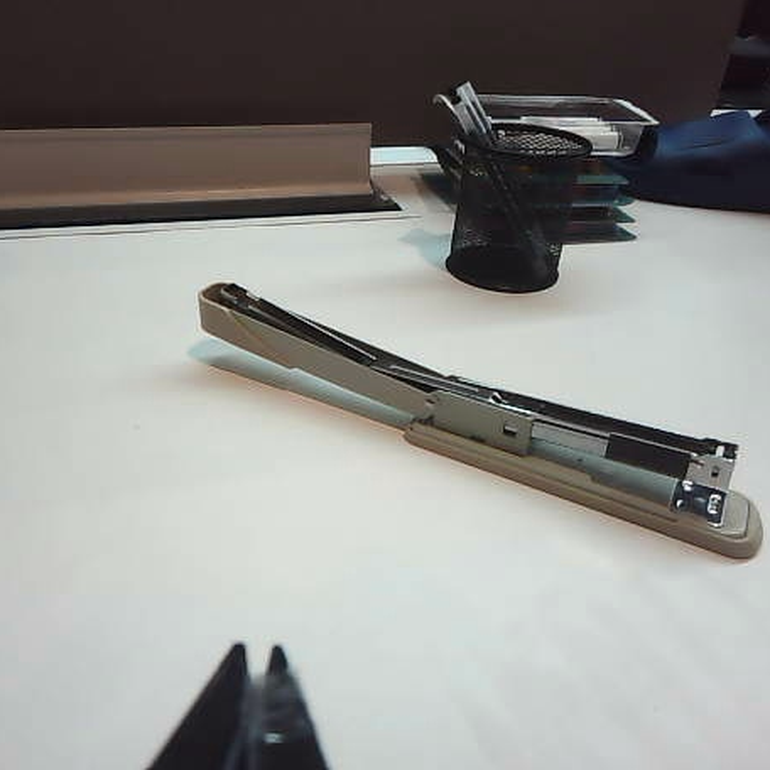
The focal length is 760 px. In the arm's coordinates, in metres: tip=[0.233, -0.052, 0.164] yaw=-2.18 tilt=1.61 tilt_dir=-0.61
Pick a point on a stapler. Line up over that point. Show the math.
Stapler: at (483, 424)
Where the gripper would land: below the image
Error right in the image ~ 0.079 m
Error up in the image ~ 0.248 m
Image right, in the arm's axes = (cos(yaw), sin(yaw)) = (cos(-2.18), sin(-2.18)) = (-0.572, -0.820)
Image up, in the arm's axes = (-sin(yaw), cos(yaw)) = (0.820, -0.572)
Move = error right * image right + error up * image up = 0.079 * (-0.572, -0.820) + 0.248 * (0.820, -0.572) = (0.158, -0.207) m
Goal = tip + move = (0.233, -0.052) + (0.158, -0.207) = (0.391, -0.259) m
Length of the move = sqrt(0.158**2 + (-0.207)**2) = 0.260 m
Already lined up (within 0.02 m)? 0.260 >= 0.02, so no
